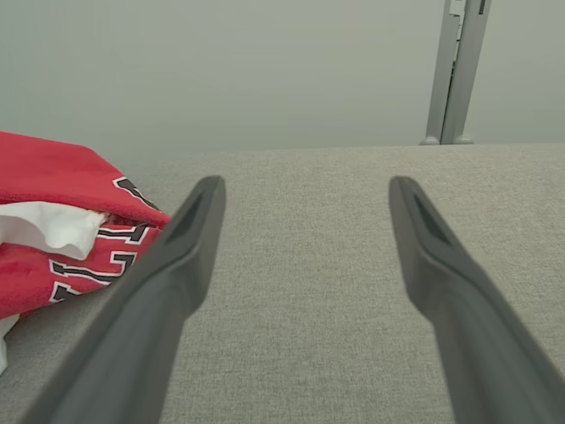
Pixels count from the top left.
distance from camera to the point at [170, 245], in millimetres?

83 mm

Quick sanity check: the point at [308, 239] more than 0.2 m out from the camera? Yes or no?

Yes

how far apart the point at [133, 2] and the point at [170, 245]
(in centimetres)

68.6 cm

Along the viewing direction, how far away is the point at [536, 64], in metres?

0.695 m

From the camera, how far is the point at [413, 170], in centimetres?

42.3 cm

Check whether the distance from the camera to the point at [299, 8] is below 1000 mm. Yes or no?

Yes

